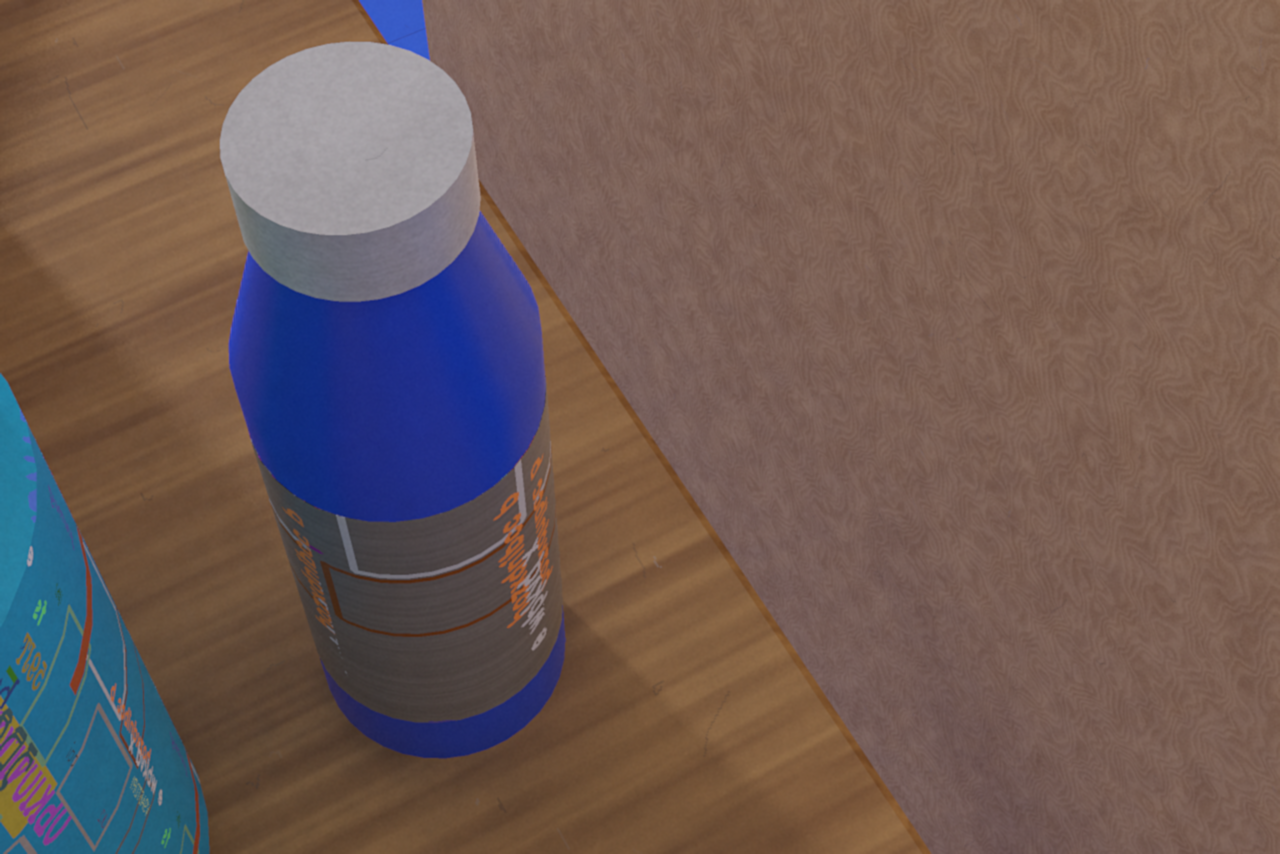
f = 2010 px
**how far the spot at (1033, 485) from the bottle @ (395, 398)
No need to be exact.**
576 millimetres

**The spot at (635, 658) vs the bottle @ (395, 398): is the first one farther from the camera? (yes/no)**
yes

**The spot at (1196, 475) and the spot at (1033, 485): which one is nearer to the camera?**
the spot at (1196, 475)

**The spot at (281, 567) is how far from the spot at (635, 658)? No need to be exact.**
67 millimetres

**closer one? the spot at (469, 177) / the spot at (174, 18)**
the spot at (469, 177)

